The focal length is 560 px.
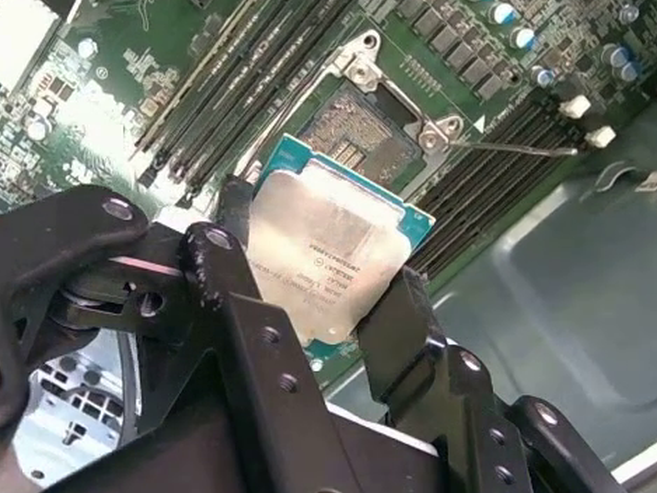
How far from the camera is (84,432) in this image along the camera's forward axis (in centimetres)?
23.7

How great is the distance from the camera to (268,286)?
14.3 cm

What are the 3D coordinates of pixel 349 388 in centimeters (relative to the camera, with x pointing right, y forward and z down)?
(1.2, 32.5, 8.4)

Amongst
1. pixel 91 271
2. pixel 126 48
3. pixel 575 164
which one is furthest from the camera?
pixel 575 164

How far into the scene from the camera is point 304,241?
13.9 centimetres

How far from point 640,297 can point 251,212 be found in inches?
6.46

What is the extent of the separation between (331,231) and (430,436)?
5.6cm

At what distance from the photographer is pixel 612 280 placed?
0.235 meters

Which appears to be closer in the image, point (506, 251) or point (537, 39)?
point (537, 39)

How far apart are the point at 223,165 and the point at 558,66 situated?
0.531ft

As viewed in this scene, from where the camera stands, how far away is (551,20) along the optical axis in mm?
258

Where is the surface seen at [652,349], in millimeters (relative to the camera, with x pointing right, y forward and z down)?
(113, 201, 36)

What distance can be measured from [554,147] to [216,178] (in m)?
0.165

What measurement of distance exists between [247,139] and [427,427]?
19.1 cm

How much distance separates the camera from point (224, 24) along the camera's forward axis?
0.244 metres

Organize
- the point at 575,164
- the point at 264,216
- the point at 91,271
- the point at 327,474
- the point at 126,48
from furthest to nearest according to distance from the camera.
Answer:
the point at 575,164, the point at 126,48, the point at 264,216, the point at 91,271, the point at 327,474

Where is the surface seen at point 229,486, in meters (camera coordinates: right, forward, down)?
(-0.012, 0.064, 0.029)

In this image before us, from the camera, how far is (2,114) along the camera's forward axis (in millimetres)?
251

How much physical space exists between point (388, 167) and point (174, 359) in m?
0.198

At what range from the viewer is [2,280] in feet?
0.232

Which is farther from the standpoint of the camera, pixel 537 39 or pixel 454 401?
pixel 537 39

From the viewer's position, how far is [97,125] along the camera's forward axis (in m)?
0.258

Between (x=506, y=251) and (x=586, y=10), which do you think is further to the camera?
(x=506, y=251)
